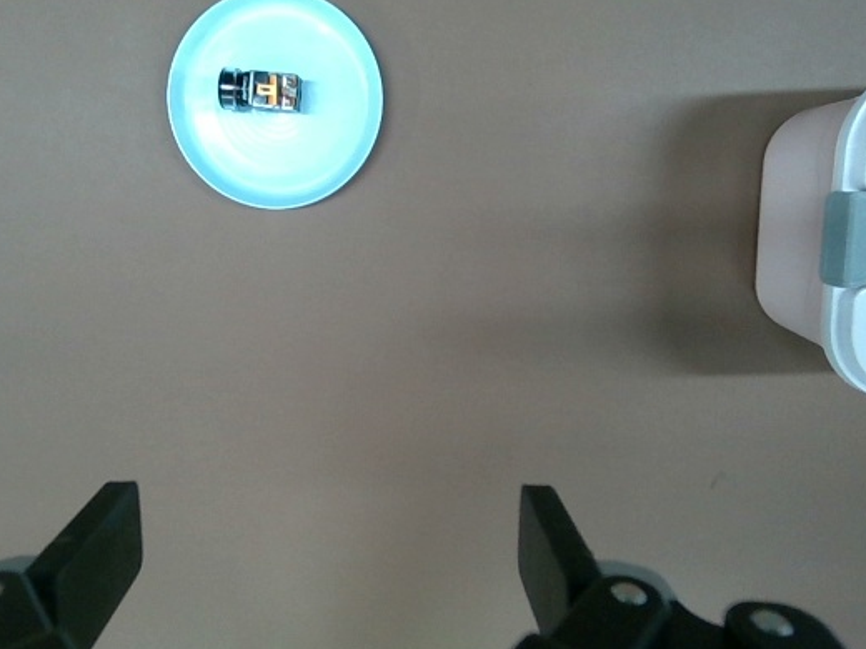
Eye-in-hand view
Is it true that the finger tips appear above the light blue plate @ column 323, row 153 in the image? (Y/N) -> N.
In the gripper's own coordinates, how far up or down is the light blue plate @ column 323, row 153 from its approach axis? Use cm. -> It's 13.5 cm up.
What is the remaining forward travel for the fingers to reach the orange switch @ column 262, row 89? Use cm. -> About 38.5 cm along the axis.
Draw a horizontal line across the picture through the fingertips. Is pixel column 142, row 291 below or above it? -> In the picture, pixel column 142, row 291 is above the fingertips.
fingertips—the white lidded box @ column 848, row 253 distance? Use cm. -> Estimated at 42.9 cm.
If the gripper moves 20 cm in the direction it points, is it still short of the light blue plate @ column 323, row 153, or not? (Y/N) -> Y
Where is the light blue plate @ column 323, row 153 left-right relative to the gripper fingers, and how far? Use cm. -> Best guess: 3.1 cm to the left.
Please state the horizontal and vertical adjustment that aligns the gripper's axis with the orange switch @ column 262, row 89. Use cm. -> It's 7.9 cm to the left and 18.4 cm up in the gripper's frame.
